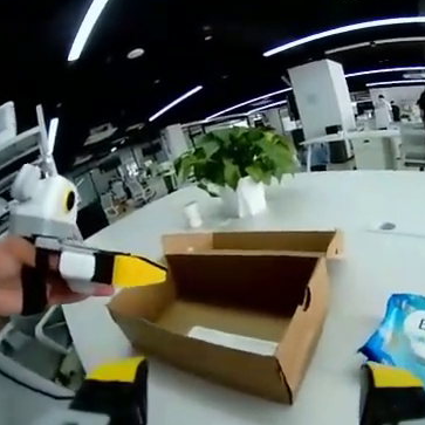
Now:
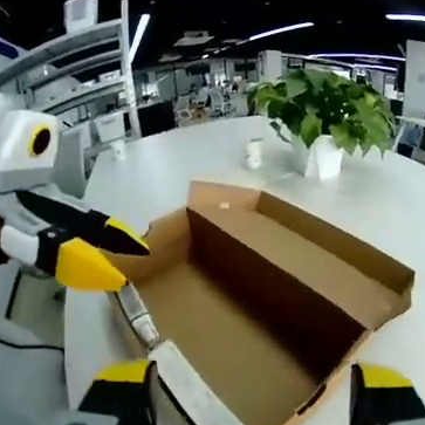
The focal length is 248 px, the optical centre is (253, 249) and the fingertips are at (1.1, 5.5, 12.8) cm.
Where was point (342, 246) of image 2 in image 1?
[285, 241]
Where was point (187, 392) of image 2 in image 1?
[220, 340]
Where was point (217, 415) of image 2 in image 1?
[246, 342]
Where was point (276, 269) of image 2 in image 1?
[246, 258]
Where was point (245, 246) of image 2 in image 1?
[220, 256]
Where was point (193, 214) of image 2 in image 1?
[172, 257]
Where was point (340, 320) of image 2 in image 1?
[299, 263]
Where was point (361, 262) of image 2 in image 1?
[303, 244]
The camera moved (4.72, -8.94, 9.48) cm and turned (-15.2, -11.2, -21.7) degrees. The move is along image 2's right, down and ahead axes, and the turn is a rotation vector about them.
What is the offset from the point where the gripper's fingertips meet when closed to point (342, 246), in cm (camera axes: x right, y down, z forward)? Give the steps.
Match in image 1: (285, 241)
Lens distortion: small
With the camera's turn undone = (285, 241) rotated by (15.2, 11.2, 21.7) degrees = (351, 196)
Shift in y = 196 - 246 = -50 px
Pixels from centre = 196 - 249 = -53 px
Depth = (focal length · move down - pixels from centre · move ahead) / shift = (248 · (-8.94) - (-53) · 9.48) / (-50) = (-2217.12 - (-502.44)) / (-50) = -1714.68 / (-50) = 34.3 cm
Right of the camera ≈ 12.9 cm
Down from the camera ≈ -0.5 cm
From the fingertips = (right, down, depth) - fingertips = (12.9, -0.5, 34.3) - (1.1, 5.5, 12.8) = (11.8, -6.0, 21.5) cm
Between the fingers? no
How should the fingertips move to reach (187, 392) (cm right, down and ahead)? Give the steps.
Match in image 1: (220, 340)
Lens distortion: too large to triangulate
Depth ≈ 16.5 cm
Right of the camera ≈ -5.1 cm
Down from the camera ≈ 11.2 cm
From the fingertips = (right, down, depth) - fingertips = (-5.1, 11.2, 16.5) - (1.1, 5.5, 12.8) = (-6.2, 5.7, 3.7) cm
Between the fingers? no
